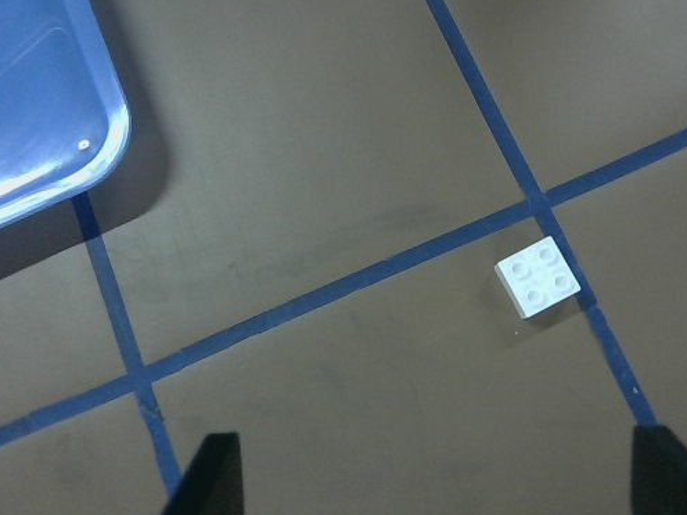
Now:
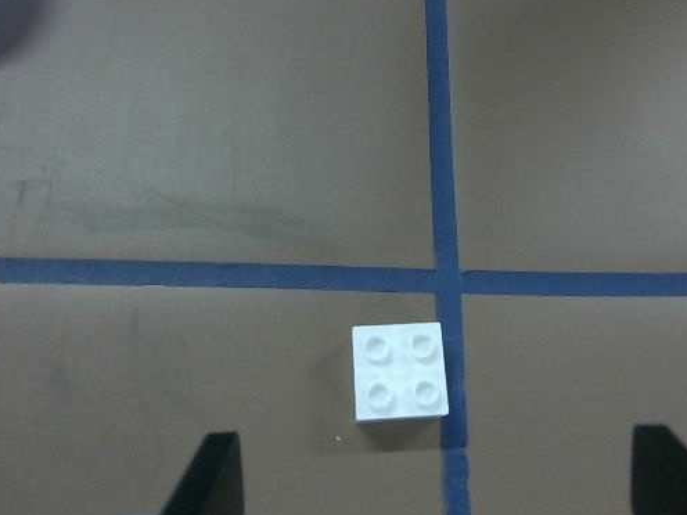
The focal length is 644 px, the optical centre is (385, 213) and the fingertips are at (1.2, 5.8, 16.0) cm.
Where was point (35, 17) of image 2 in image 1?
[169, 148]
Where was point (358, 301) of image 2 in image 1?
[487, 243]
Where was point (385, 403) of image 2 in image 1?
[540, 300]
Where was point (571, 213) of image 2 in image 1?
[598, 117]
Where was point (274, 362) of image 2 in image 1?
[454, 305]
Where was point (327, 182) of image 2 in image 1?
[427, 172]
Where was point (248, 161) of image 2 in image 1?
[368, 182]
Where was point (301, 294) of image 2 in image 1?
[448, 255]
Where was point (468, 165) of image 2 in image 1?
[515, 115]
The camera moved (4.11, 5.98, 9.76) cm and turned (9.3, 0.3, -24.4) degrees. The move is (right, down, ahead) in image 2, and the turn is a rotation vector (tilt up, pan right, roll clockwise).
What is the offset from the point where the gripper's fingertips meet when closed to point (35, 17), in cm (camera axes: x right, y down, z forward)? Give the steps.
Match in image 1: (169, 148)
Lens distortion: small
Corrected for the turn = (169, 148) rotated by (-9.3, -0.3, 24.4) degrees = (192, 167)
Shift in x = 192 - 35 = 157 px
Pixels from centre = 192 - 385 = -193 px
Depth = (focal length * move right - pixels from centre * move ahead) / shift = (644 * 4.11 - (-193) * 9.76) / 157 = (2646.84 - (-1883.68)) / 157 = 4530.52 / 157 = 28.9 cm
Right of the camera = (x - centre x) * depth / focal length = (35 - 385) * 28.9 / 644 = -15.7 cm
Down from the camera = (y - centre y) * depth / focal length = (17 - 213) * 28.9 / 644 = -8.8 cm
Offset = (right, down, depth) - fingertips = (-15.7, -8.8, 28.9) - (1.2, 5.8, 16.0) = (-16.9, -14.6, 12.9) cm
Between the fingers? no
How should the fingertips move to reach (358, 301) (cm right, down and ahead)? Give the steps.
Match in image 1: (487, 243)
Lens distortion: small
Corrected for the turn = (487, 243) rotated by (-9.3, -0.3, 24.4) degrees = (442, 386)
Shift in y = 386 - 301 = 85 px
Pixels from centre = 386 - 213 = 173 px
Depth = (focal length * move down - pixels from centre * move ahead) / shift = (644 * 5.98 - 173 * 9.76) / 85 = (3851.12 - 1688.48) / 85 = 2162.64 / 85 = 25.4 cm
Right of the camera = (x - centre x) * depth / focal length = (358 - 385) * 25.4 / 644 = -1.1 cm
Down from the camera = (y - centre y) * depth / focal length = (301 - 213) * 25.4 / 644 = 3.5 cm
Offset = (right, down, depth) - fingertips = (-1.1, 3.5, 25.4) - (1.2, 5.8, 16.0) = (-2.3, -2.3, 9.4) cm
Between the fingers? no
